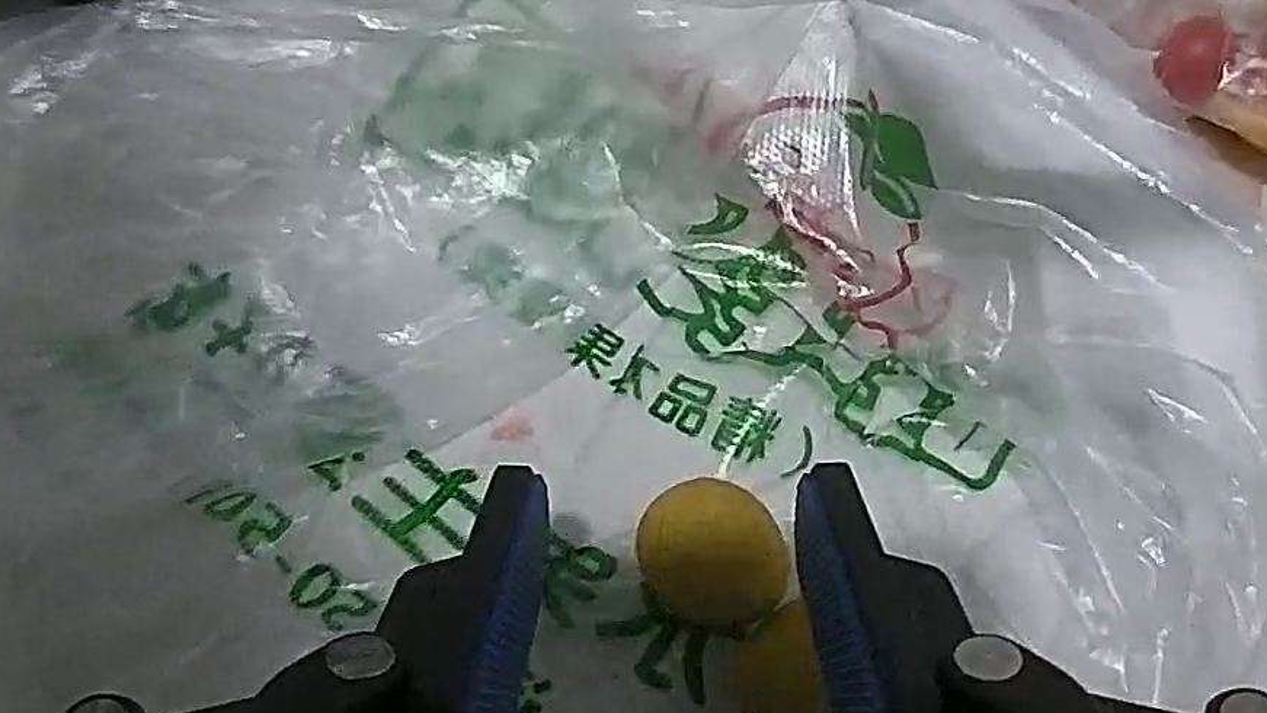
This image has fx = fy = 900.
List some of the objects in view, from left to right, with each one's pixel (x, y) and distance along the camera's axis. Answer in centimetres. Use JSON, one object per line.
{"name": "yellow round fruit", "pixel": [707, 549], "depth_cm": 13.5}
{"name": "red fruit", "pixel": [1190, 63], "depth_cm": 22.6}

